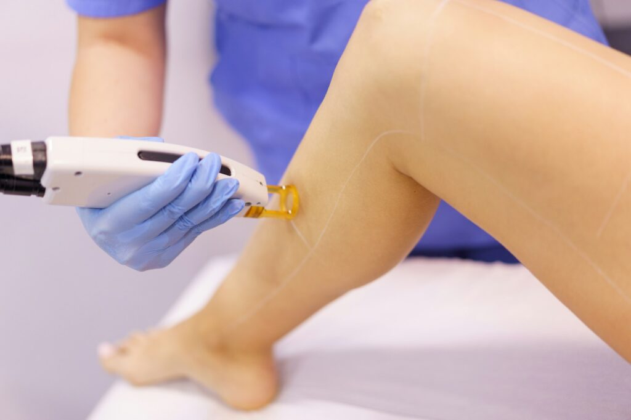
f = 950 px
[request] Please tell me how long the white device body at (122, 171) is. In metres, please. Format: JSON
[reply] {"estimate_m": 0.20}
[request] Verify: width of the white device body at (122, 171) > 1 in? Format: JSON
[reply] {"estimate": true}
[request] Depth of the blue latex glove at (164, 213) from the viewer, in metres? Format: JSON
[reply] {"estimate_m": 0.94}
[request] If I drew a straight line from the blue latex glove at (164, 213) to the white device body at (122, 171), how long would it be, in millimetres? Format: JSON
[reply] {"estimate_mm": 82}
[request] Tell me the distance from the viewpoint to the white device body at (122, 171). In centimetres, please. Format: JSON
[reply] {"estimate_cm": 87}
